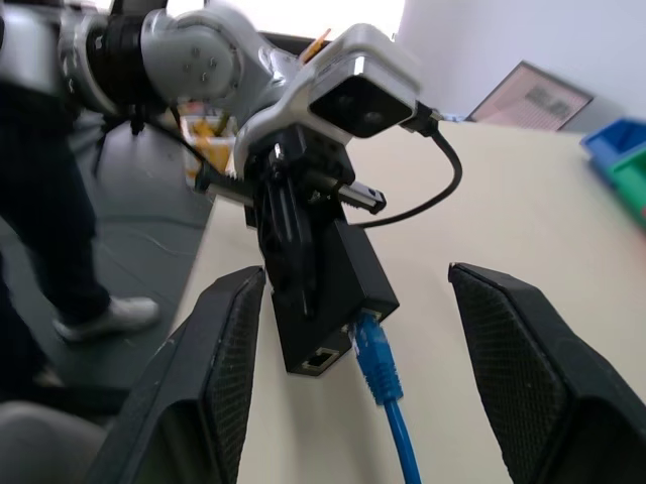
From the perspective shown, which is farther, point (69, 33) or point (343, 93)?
point (69, 33)

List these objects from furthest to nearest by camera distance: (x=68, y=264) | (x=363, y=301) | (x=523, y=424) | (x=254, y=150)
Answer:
(x=68, y=264) > (x=254, y=150) > (x=363, y=301) > (x=523, y=424)

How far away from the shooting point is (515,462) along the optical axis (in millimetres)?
71

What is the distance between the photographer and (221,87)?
249mm

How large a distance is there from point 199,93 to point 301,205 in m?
0.122

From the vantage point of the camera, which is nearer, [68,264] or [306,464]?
[306,464]

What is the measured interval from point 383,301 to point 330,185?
0.074m

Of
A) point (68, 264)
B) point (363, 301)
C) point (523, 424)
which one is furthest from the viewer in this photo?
point (68, 264)

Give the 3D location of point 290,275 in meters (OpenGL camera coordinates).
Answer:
(-0.011, -0.015, -0.172)

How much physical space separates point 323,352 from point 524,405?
0.110 m

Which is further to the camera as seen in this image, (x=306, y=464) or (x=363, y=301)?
(x=306, y=464)

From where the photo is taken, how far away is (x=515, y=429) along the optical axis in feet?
0.232

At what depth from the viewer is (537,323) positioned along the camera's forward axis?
2.72 inches

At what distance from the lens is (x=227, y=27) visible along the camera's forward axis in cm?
23.4

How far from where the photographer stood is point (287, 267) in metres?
0.173

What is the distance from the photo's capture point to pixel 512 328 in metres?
0.072

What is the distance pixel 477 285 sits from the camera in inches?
3.43

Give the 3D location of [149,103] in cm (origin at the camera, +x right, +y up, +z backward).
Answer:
(-11.3, 9.3, -27.1)

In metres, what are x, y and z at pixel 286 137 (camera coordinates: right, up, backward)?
(-0.015, 0.051, -0.201)

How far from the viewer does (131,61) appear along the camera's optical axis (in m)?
0.249

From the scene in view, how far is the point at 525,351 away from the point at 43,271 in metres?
0.972

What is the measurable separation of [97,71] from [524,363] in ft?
0.940
